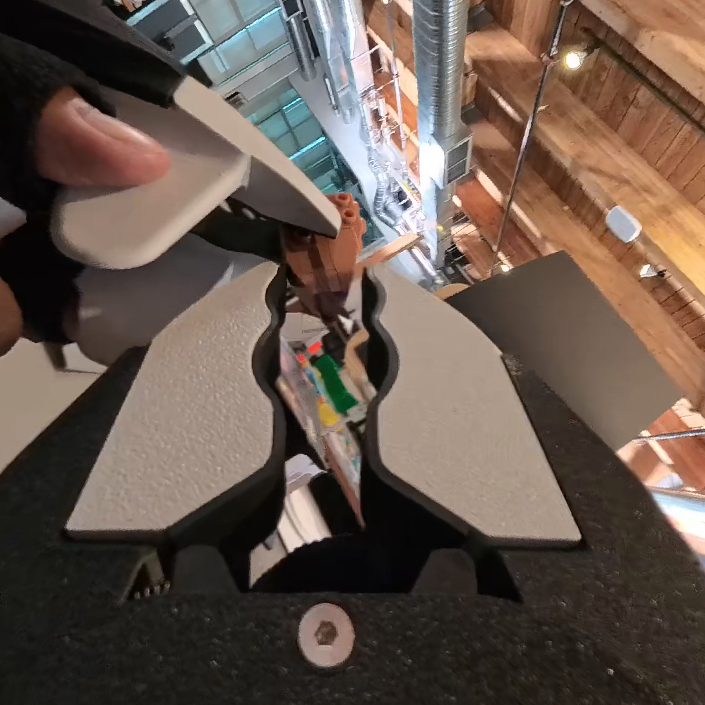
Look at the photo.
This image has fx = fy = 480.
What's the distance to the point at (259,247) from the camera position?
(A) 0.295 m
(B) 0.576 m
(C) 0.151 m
C
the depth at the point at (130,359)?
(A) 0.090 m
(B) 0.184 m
A
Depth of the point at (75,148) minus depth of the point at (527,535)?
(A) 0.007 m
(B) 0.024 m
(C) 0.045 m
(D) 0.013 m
B
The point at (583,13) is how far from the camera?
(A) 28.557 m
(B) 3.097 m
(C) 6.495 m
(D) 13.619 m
B
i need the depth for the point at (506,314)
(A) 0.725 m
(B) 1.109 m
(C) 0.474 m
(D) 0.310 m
A
